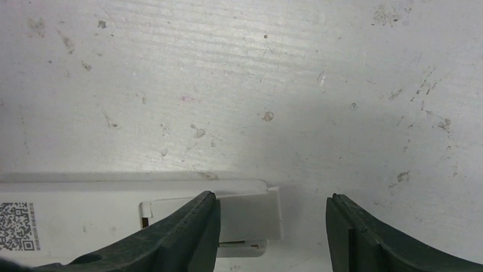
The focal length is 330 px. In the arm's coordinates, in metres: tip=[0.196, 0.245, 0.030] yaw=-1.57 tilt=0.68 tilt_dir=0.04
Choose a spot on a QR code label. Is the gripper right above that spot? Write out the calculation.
QR code label: at (7, 218)
Spot straight below the gripper: (273, 193)
Error right in the image: about -0.131 m
Error up in the image: about -0.014 m
Image right, in the arm's axes = (cos(yaw), sin(yaw)) = (cos(-1.57), sin(-1.57)) = (0.001, -1.000)
Image up, in the arm's axes = (-sin(yaw), cos(yaw)) = (1.000, 0.001)
Move = error right * image right + error up * image up = -0.131 * (0.001, -1.000) + (-0.014) * (1.000, 0.001) = (-0.014, 0.131) m
Goal = tip + move = (0.196, 0.245) + (-0.014, 0.131) = (0.182, 0.376) m
Length of the move = sqrt((-0.014)^2 + 0.131^2) = 0.132 m
Lined up (within 0.02 m)? 0.132 >= 0.02, so no
